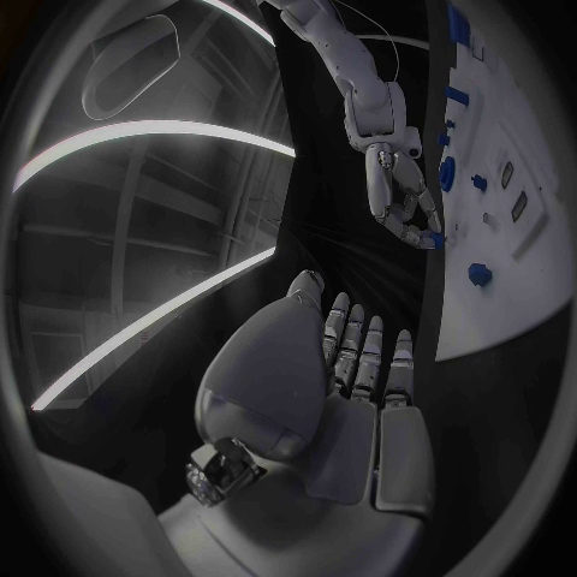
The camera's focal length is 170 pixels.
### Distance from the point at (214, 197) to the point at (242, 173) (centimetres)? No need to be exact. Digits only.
47

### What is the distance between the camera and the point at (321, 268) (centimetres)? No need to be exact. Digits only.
110

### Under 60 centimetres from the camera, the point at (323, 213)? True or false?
false

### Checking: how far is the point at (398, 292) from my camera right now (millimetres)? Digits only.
822

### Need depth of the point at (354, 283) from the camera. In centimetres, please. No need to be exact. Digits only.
96

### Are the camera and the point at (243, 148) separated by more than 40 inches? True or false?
true

